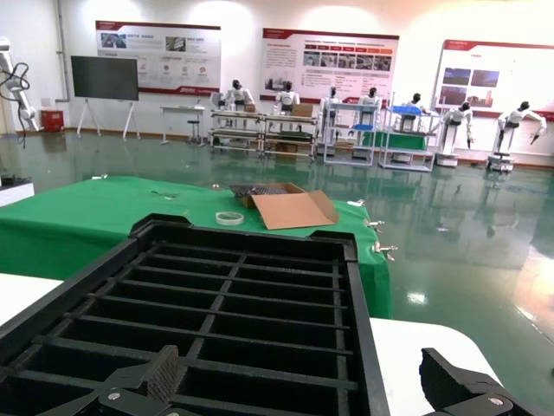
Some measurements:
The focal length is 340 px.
<question>Between the opened cardboard carton at (290, 209) and the glossy green floor at (450, 235), which is nearer the lens?</question>
<answer>The opened cardboard carton.</answer>
<question>please estimate depth for the crate at (252, 287)</question>
<answer>0.44 m.</answer>
<question>i need the depth for the surface at (68, 160)</question>
<answer>4.71 m.</answer>
